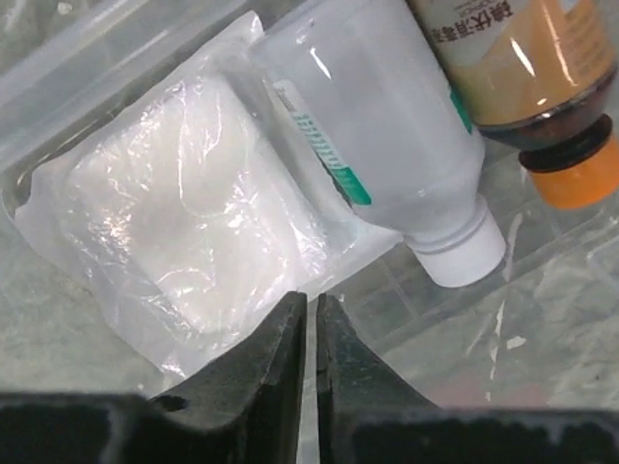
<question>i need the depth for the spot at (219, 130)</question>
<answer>approximately 17.2 cm</answer>
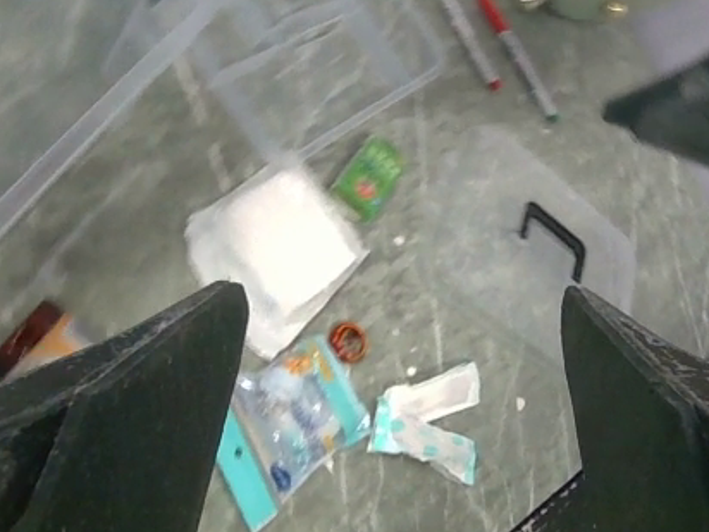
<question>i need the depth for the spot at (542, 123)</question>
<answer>approximately 63.2 cm</answer>
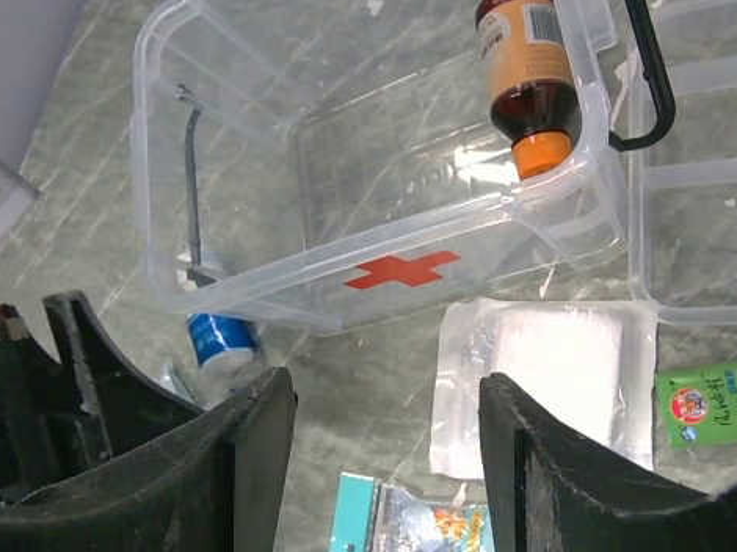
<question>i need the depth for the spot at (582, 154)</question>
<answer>approximately 20.3 cm</answer>
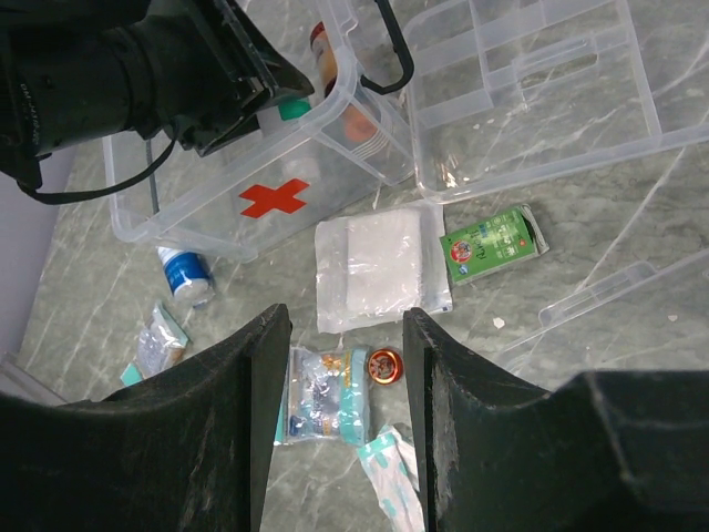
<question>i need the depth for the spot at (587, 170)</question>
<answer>approximately 28.2 cm</answer>
